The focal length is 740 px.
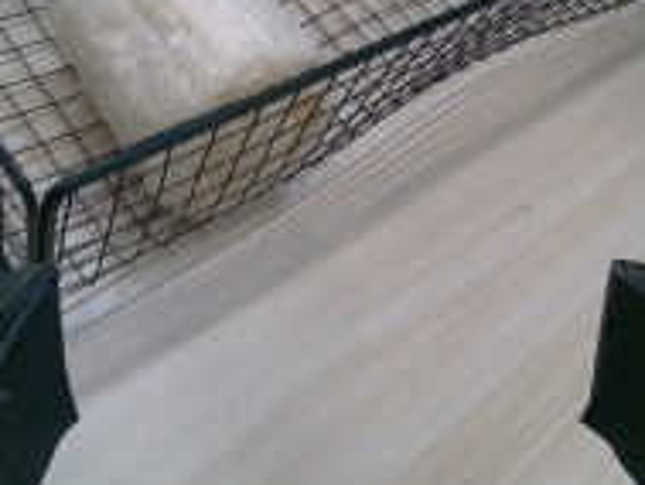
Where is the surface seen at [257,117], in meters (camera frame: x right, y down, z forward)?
(-0.018, -0.033, 0.199)

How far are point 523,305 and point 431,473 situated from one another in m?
0.077

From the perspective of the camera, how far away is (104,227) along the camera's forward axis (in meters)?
0.233

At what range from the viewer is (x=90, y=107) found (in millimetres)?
250

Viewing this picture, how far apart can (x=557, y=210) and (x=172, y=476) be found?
7.42 inches

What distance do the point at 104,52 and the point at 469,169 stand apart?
15.3 cm

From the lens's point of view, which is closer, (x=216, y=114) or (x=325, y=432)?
(x=216, y=114)

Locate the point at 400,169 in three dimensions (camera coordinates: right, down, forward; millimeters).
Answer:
(29, -28, 288)

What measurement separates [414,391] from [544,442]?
50 millimetres

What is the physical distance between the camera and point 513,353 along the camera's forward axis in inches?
10.60

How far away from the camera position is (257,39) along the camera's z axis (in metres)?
0.201

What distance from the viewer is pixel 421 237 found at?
277 millimetres

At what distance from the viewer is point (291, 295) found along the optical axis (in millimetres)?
247

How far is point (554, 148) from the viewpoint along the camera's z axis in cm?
32.4

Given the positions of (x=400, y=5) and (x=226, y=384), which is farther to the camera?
(x=400, y=5)

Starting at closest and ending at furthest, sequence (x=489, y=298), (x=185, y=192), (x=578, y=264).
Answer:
(x=185, y=192), (x=489, y=298), (x=578, y=264)

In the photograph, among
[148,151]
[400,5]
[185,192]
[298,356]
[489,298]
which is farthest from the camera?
[400,5]

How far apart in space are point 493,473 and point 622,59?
222mm

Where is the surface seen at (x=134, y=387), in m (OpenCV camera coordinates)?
(-0.056, 0.043, 0.214)

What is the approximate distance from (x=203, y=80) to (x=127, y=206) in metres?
0.063

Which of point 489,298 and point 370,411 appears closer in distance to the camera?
point 370,411

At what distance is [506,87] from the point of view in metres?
0.330

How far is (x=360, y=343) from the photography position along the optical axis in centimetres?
24.8
